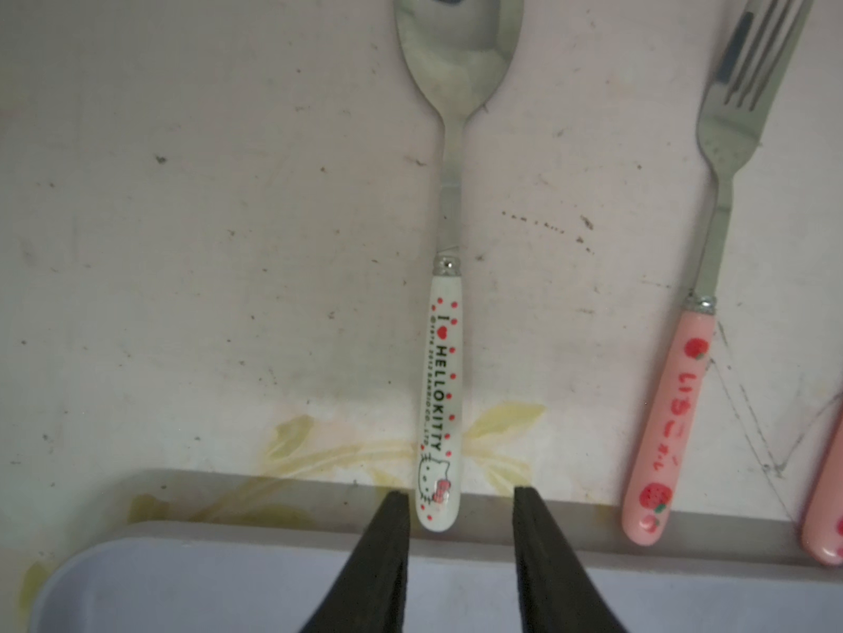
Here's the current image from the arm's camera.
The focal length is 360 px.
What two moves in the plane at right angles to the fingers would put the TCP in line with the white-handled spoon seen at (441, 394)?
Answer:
left 0.7cm, up 1.4cm
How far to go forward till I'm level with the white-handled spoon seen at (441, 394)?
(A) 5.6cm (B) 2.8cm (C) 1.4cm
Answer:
B
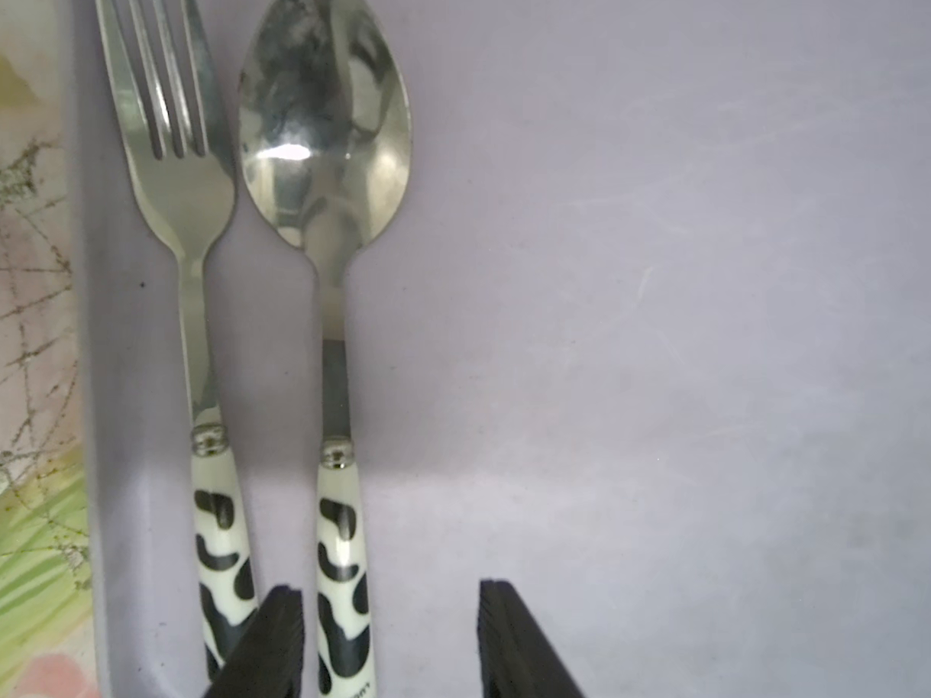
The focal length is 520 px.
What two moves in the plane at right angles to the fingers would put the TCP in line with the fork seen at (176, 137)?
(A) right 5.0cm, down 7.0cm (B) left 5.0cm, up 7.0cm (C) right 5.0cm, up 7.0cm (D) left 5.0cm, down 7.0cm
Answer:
B
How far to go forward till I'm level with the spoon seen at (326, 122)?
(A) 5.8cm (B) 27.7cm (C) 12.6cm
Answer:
A
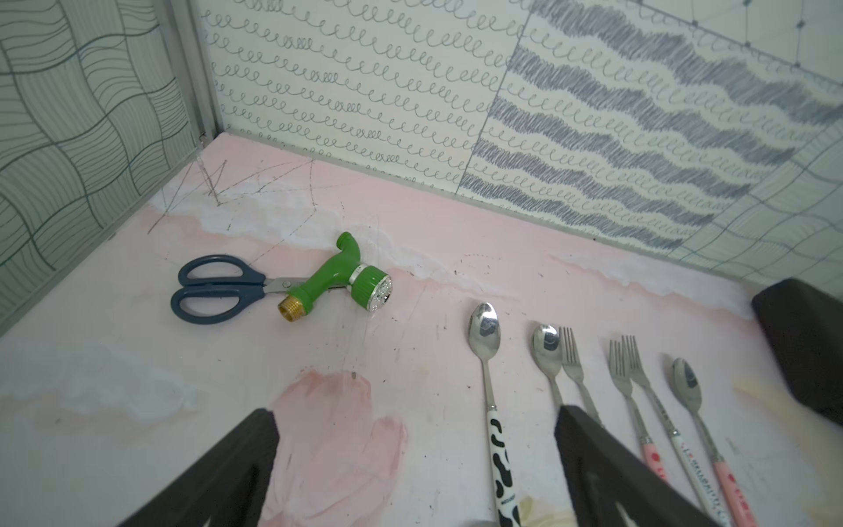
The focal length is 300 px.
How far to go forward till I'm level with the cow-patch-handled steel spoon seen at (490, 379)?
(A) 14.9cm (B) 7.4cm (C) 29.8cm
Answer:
A
